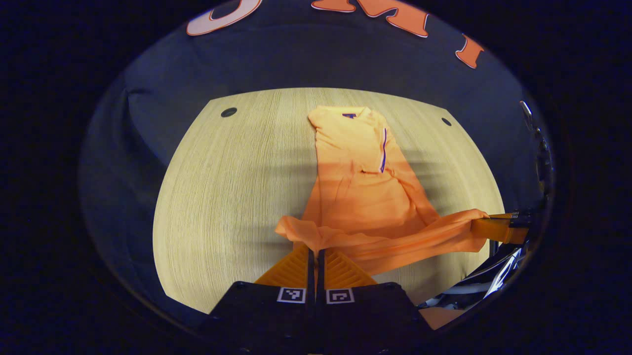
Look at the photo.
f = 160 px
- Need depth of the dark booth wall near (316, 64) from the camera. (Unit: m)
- around 0.38 m
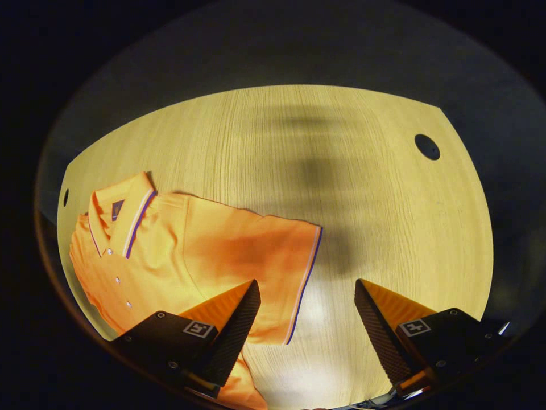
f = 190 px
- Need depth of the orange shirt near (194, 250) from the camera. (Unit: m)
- around 0.18 m
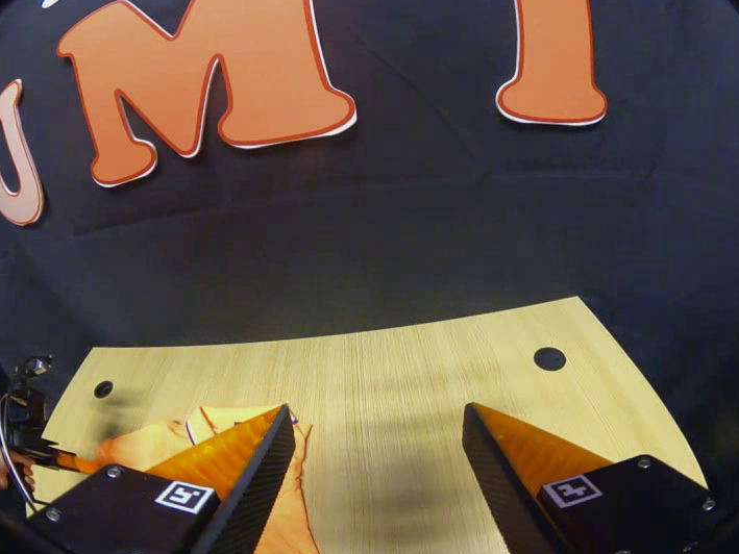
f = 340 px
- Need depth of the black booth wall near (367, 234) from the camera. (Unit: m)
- around 0.44 m
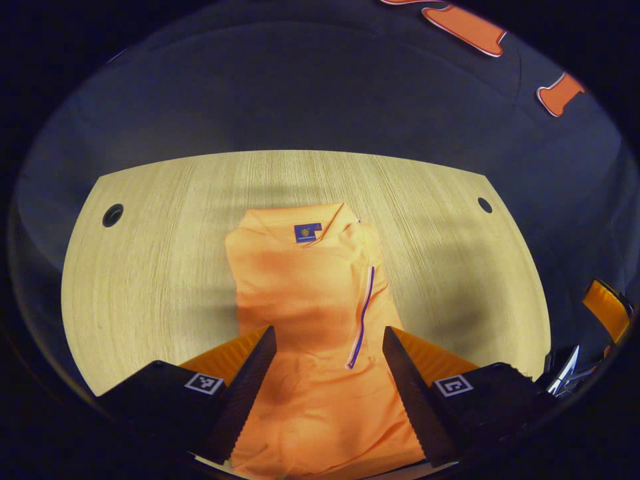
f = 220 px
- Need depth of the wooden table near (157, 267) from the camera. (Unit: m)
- around 0.25 m
